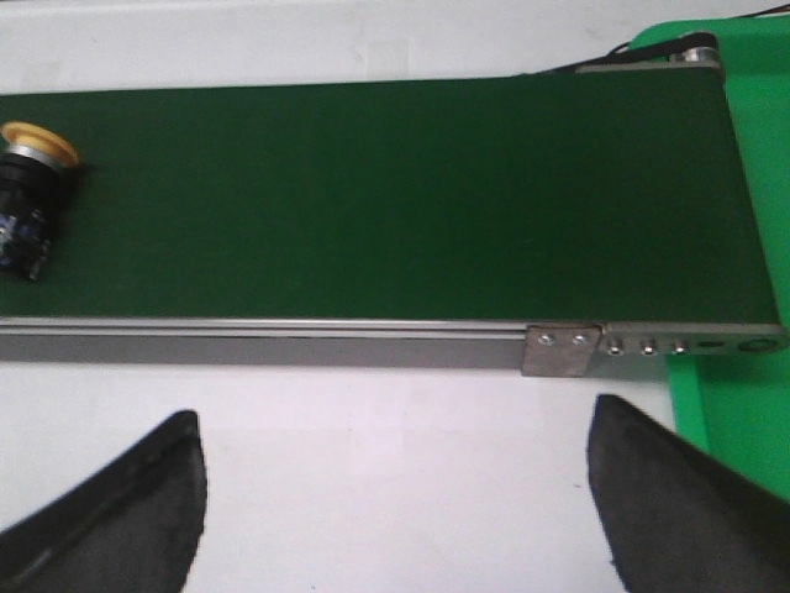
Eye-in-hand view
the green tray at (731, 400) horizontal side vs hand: right
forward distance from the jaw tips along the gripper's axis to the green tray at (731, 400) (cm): 17.4
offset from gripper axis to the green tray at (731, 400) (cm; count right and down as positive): (17.4, 9.7)
